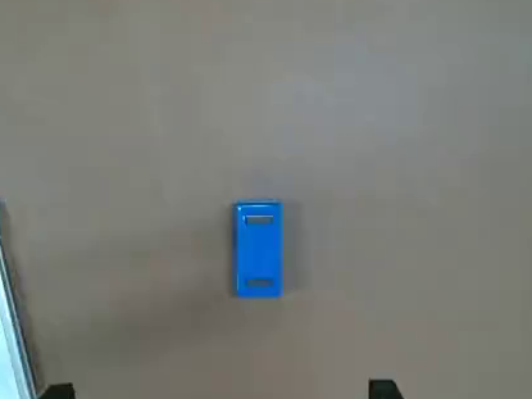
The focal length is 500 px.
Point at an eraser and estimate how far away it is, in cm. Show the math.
Pixel: (255, 248)
Opposite edges: (257, 202), (257, 298)
Size in pixels = 298 - 202 = 96 px
Physical size ≈ 11.0 cm
Distance from the camera = focal length × physical size / size in pixels = 500 × 11.0 / 96 = 57.3 cm
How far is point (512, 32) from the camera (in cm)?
56.3
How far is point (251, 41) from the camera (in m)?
0.569
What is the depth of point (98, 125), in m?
0.581
